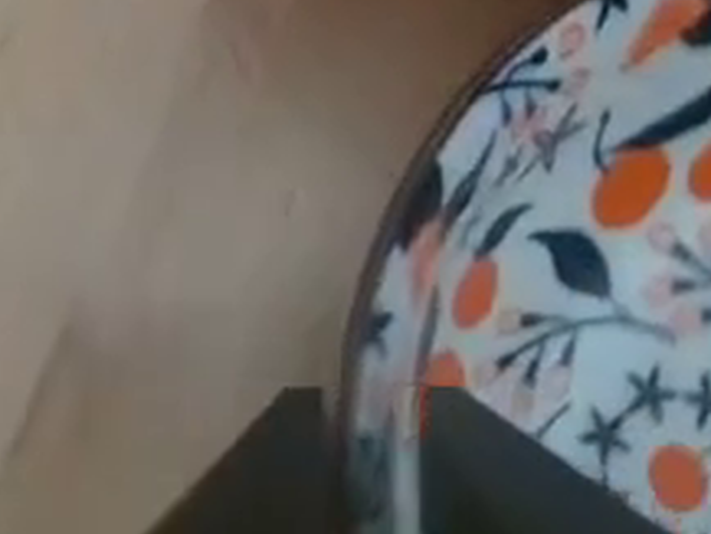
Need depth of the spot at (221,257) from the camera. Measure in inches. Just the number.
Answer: 6.1
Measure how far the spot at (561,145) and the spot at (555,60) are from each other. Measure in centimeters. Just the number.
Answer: 1.5
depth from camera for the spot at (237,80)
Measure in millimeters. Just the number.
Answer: 161
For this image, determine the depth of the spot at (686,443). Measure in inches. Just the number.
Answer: 5.5
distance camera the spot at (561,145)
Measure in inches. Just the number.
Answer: 5.1
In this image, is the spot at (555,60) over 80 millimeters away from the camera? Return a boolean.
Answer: true
